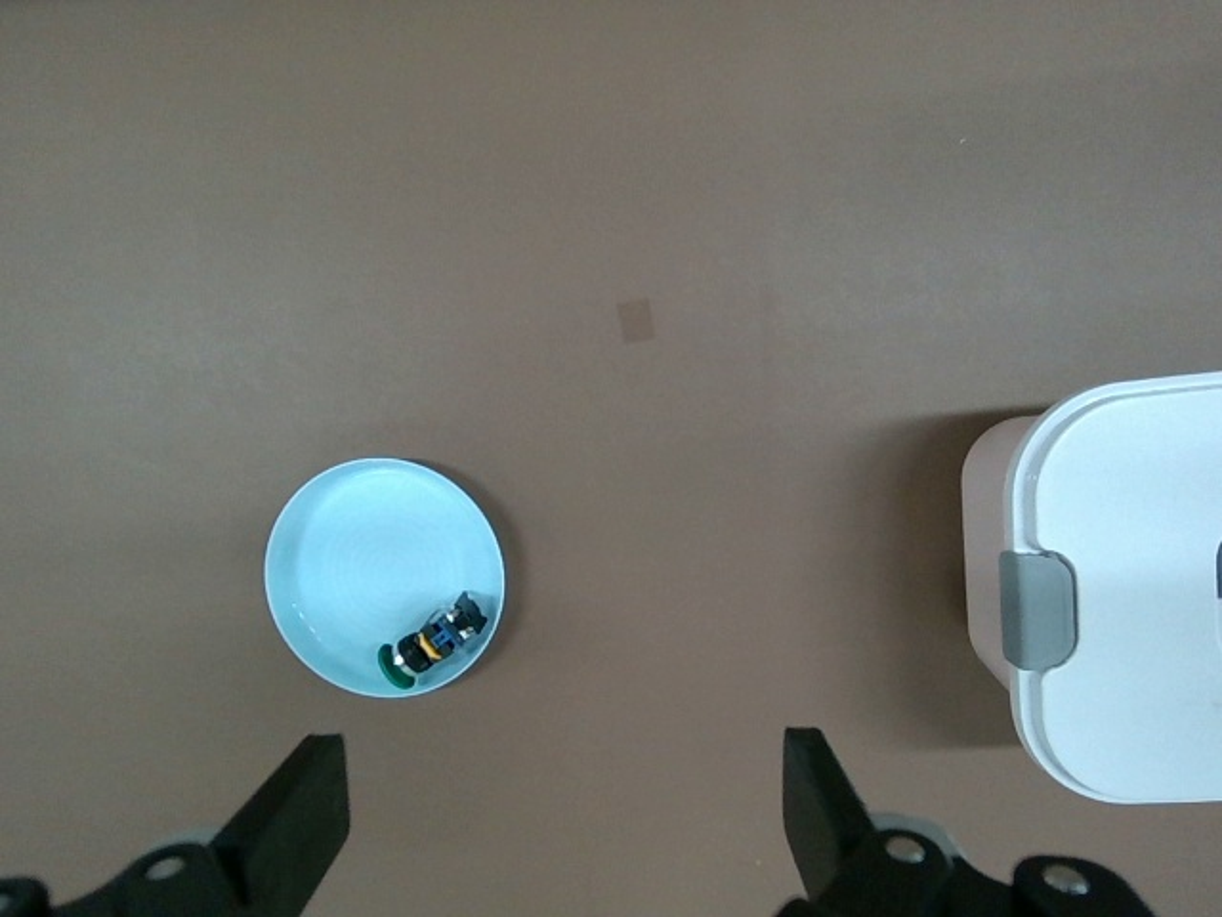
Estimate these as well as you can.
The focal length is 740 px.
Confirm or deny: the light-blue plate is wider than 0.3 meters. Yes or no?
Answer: No.
